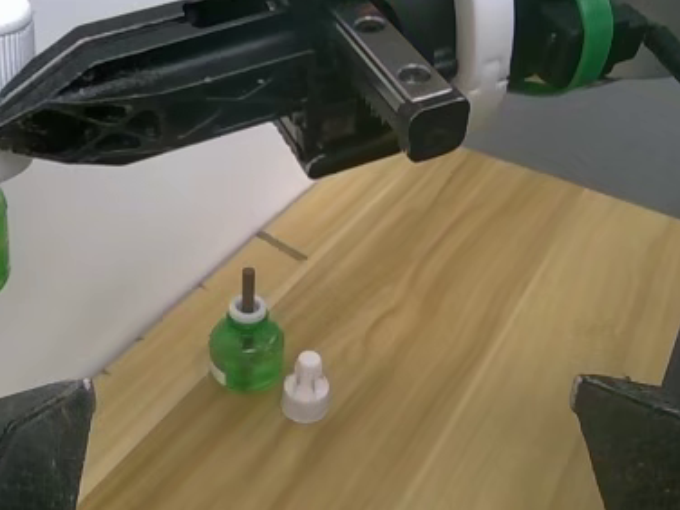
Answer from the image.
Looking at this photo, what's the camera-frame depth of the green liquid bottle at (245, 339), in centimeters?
40.3 cm
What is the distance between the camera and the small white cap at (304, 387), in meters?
0.403 m
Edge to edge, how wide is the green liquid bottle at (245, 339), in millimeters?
38 mm
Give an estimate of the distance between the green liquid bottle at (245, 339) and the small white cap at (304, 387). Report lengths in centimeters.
4.3 cm
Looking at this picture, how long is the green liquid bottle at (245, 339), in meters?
0.071 m
